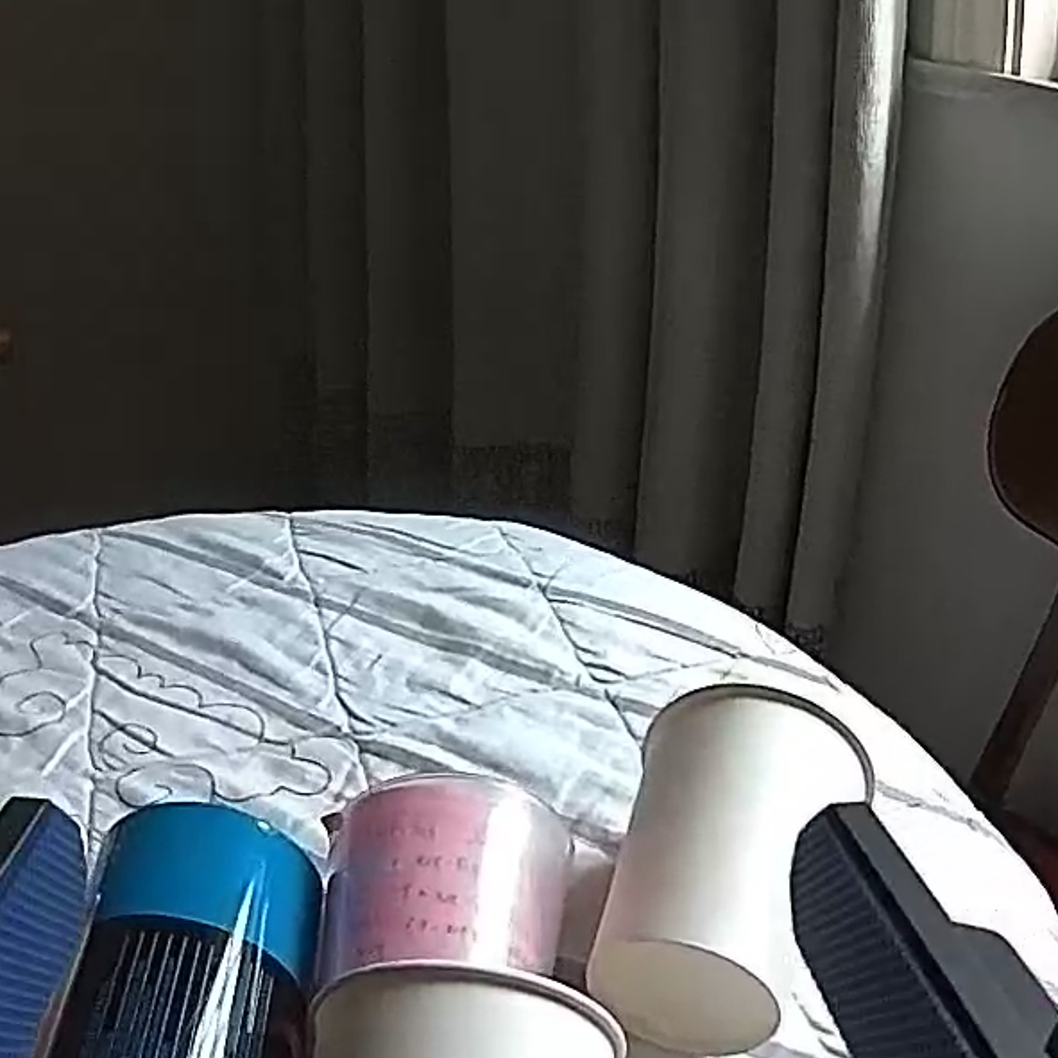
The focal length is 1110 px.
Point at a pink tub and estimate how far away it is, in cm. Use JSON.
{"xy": [443, 883], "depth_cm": 26.1}
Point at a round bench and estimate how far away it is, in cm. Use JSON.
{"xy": [273, 611], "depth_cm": 46.9}
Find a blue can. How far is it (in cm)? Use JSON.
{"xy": [176, 1024], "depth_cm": 21.9}
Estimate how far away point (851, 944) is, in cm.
9.8
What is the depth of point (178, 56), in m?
1.357
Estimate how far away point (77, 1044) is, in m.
0.212
